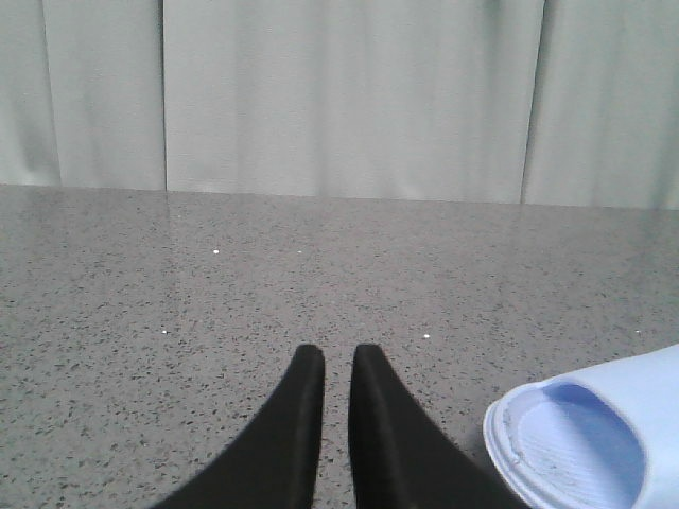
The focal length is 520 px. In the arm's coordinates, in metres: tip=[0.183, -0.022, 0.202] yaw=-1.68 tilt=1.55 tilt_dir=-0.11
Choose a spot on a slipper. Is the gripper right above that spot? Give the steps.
Slipper: at (580, 439)
Going straight down, the gripper lands: below the picture
Error right in the picture: about 0.111 m
Error up in the picture: about 0.084 m
Picture right, in the arm's axes = (cos(yaw), sin(yaw)) = (cos(-1.68), sin(-1.68)) = (-0.109, -0.994)
Picture up, in the arm's axes = (-sin(yaw), cos(yaw)) = (0.994, -0.109)
Move = error right * picture right + error up * picture up = 0.111 * (-0.109, -0.994) + 0.084 * (0.994, -0.109) = (0.071, -0.119) m
Target = tip + move = (0.183, -0.022) + (0.071, -0.119) = (0.254, -0.141) m
Distance to move = sqrt(0.071^2 + (-0.119)^2) = 0.139 m
Lined up (within 0.02 m)? 0.139 >= 0.02, so no
